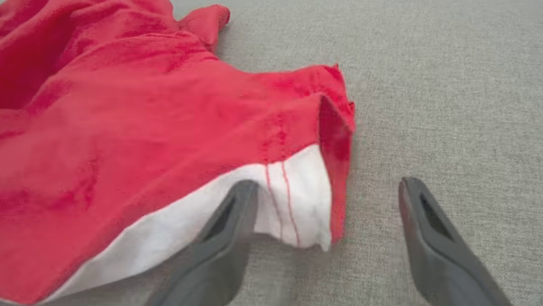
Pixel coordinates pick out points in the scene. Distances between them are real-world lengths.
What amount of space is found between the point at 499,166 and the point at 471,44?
127 mm

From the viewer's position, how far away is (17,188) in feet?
0.667

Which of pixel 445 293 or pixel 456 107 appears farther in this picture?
pixel 456 107

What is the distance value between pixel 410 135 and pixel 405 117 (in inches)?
0.64

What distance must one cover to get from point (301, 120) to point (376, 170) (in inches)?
2.65

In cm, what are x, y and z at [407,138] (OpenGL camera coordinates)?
(7.4, 0.9, -19.8)

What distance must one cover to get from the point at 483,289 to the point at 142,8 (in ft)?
0.952

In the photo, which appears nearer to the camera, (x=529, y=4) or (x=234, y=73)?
(x=234, y=73)

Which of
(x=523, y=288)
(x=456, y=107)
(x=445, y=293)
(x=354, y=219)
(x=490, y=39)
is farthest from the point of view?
(x=490, y=39)

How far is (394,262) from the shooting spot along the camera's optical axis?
0.492ft

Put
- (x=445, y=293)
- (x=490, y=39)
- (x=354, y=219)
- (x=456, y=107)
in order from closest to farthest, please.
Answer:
(x=445, y=293)
(x=354, y=219)
(x=456, y=107)
(x=490, y=39)

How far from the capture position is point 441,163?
0.597 ft

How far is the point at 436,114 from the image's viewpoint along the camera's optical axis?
20.8cm

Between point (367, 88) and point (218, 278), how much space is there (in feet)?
0.597

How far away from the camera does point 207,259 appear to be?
0.086m

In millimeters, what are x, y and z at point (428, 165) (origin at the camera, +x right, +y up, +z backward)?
(81, -6, -183)

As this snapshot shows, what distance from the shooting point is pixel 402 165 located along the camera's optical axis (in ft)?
0.612

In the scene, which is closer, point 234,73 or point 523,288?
point 523,288

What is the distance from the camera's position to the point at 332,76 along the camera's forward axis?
209 millimetres

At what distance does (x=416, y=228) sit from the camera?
0.288ft

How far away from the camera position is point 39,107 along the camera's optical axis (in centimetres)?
24.5

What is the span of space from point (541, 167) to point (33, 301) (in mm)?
239

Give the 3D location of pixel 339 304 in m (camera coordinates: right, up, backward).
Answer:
(0.027, -0.061, -0.144)
